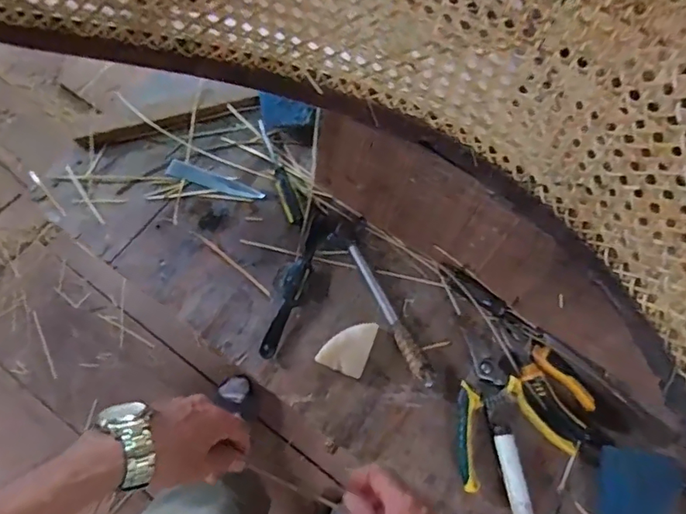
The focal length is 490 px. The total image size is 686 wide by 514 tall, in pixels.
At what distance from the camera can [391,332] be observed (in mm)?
613

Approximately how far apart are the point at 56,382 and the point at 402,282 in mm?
1116

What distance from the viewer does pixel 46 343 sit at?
130.5cm

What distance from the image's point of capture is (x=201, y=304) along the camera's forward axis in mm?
634

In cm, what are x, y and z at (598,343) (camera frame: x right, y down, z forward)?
(31.1, 10.5, 59.8)

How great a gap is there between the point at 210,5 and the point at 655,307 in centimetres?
49.5

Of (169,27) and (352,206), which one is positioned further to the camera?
(352,206)

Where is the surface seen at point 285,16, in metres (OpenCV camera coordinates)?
(-0.055, -0.232, 0.473)

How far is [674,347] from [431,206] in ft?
0.925

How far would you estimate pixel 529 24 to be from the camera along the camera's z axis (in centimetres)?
39.4

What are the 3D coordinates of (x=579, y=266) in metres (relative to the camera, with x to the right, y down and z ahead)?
(0.239, 0.010, 0.496)

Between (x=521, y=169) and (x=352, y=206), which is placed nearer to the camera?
(x=521, y=169)

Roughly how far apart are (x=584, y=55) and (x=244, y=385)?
103.9cm

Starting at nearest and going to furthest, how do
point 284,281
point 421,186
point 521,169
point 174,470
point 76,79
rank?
point 174,470, point 521,169, point 421,186, point 284,281, point 76,79

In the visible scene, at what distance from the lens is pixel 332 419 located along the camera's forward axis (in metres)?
0.589

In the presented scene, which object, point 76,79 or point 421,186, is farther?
point 76,79

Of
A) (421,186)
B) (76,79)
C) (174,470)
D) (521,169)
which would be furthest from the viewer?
(76,79)

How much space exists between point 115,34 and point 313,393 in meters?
0.452

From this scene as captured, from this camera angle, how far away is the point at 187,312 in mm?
629

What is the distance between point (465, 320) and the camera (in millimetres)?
636

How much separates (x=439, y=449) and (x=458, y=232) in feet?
0.853

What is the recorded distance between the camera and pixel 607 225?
1.463 feet

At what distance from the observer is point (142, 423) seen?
1.345ft
